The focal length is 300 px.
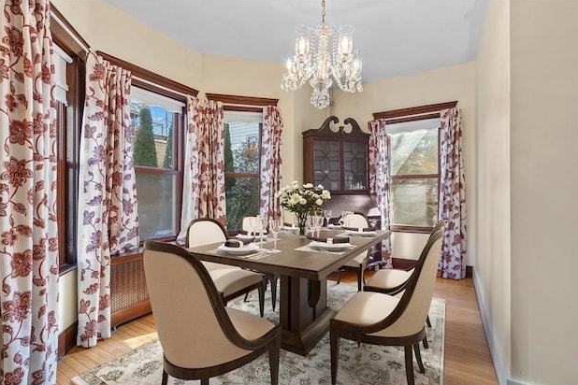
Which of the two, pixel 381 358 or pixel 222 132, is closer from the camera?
pixel 381 358

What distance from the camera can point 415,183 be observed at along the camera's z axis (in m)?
4.58

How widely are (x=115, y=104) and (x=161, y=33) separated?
1.14 m

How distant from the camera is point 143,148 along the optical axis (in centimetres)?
323

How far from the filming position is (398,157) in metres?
4.68

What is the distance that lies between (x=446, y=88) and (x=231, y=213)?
3.46m

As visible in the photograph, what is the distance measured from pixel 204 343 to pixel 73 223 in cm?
187

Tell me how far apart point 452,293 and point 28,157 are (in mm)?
4005

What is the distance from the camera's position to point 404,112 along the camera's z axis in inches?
175

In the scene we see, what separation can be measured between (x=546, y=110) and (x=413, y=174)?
121 inches

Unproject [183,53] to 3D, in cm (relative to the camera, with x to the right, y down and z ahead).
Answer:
(-126, -166, 356)

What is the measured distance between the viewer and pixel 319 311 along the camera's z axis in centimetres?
253

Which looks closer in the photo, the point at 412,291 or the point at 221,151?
the point at 412,291

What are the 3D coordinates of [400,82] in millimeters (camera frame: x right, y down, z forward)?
(1689, -1662, 4522)

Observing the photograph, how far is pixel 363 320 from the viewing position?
168 cm

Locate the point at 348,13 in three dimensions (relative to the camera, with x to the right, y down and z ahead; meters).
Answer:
(0.58, -1.75, 2.92)

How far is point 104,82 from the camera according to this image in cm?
252

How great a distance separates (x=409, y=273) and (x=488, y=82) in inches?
70.0

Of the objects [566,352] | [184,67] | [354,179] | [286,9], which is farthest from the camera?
[354,179]

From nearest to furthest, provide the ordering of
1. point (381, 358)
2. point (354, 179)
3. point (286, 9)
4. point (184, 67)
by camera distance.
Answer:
point (381, 358), point (286, 9), point (184, 67), point (354, 179)

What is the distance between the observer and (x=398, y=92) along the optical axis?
4537 millimetres

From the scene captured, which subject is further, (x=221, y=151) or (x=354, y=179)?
(x=354, y=179)

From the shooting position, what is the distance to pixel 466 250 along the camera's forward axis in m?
4.04
